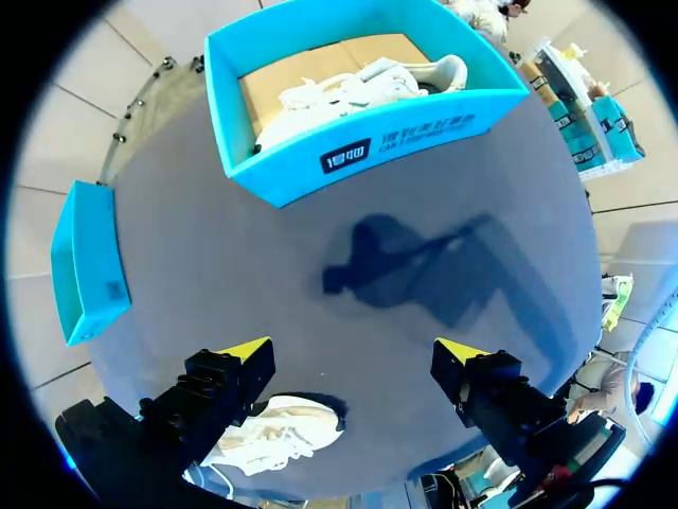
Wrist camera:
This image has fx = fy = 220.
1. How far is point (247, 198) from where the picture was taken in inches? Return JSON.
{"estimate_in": 11.4}
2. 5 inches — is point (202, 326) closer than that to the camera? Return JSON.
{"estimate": false}
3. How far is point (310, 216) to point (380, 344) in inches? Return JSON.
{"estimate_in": 8.0}
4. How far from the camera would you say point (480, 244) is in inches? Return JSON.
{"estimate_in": 11.9}
